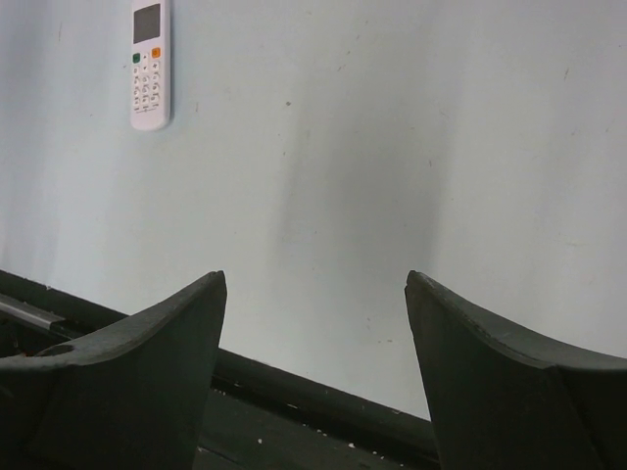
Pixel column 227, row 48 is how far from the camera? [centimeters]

Approx. 38.7 cm.

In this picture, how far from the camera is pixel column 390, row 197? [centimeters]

Approx. 32.8 cm.

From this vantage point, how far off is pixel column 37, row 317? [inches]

Approx. 18.4 in.

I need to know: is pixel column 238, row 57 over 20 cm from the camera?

Yes.

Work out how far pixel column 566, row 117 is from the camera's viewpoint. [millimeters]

Approx. 282 mm.

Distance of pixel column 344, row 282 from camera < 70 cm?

Yes.

